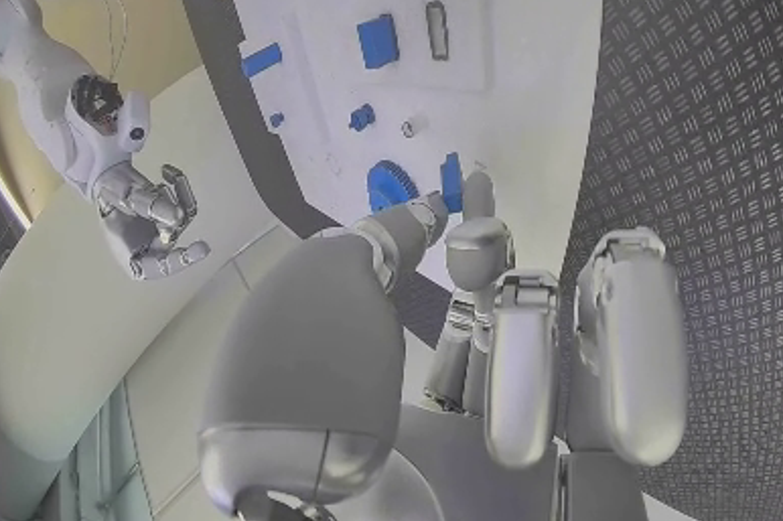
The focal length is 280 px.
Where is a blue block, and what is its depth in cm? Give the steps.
Position in the image: (378, 37)
Opposite edges: (374, 19), (383, 63)
Apparent size = √((383 − 374)² + (63 − 19)²) = 45 px
Physical size ≈ 2.0 cm
Distance from the camera = focal length × physical size / apparent size = 280 × 2.0 / 45 = 12.4 cm
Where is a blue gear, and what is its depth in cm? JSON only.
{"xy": [388, 183], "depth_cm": 21.4}
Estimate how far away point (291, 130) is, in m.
0.29
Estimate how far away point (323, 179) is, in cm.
31.1
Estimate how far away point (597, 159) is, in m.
0.11
